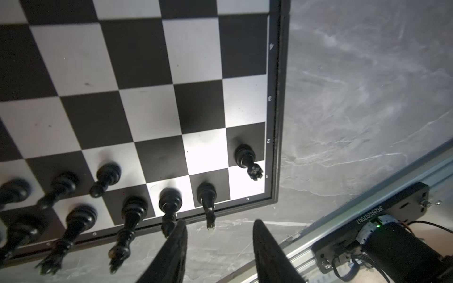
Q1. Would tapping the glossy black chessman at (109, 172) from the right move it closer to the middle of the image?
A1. No.

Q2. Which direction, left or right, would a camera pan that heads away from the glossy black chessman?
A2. Right.

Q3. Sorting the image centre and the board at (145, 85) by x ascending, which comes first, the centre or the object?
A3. The object.

